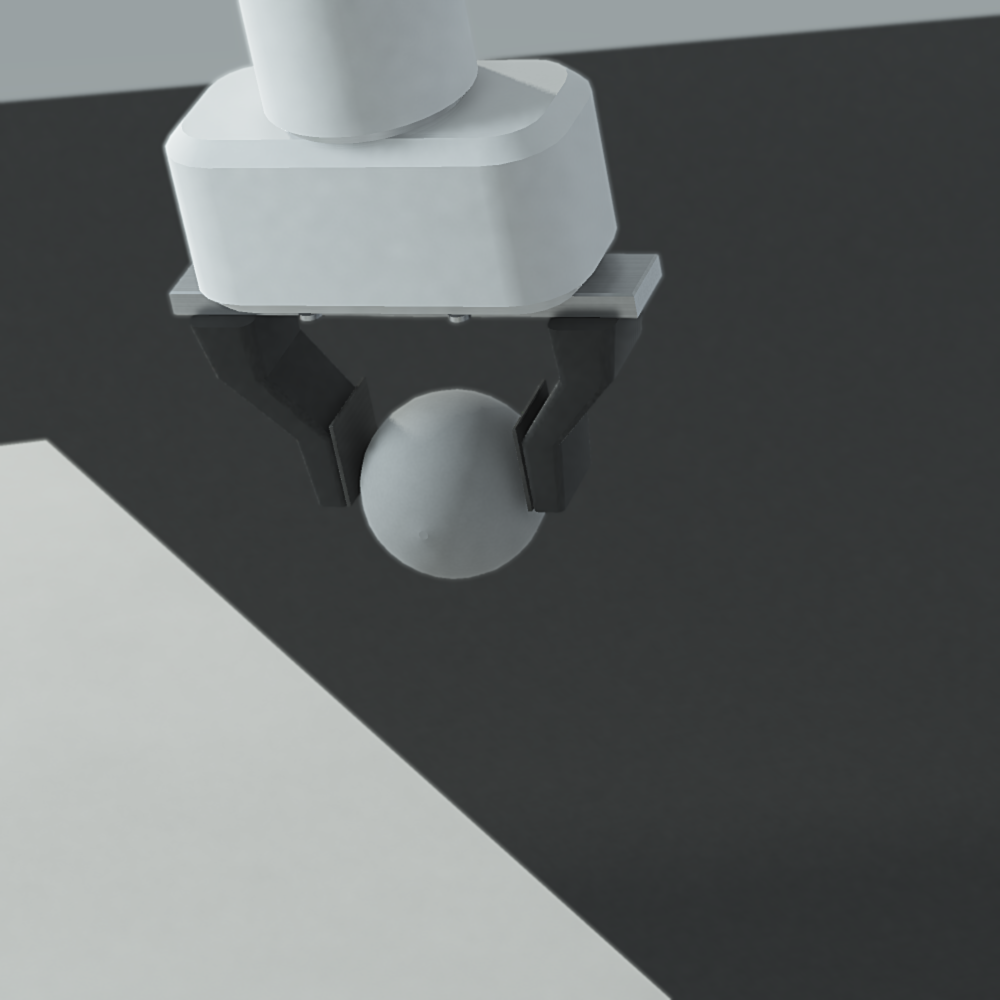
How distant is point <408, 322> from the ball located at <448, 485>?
~394 cm

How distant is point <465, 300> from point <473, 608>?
~310 cm

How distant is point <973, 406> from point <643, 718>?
~100 cm

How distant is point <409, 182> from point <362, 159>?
~1 cm

